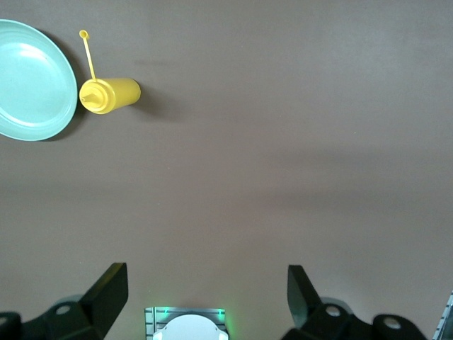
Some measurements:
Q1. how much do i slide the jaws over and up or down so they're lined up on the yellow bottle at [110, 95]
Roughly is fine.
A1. 15 centimeters left and 14 centimeters up

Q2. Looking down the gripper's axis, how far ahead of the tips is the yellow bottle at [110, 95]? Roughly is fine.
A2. Approx. 23 centimeters

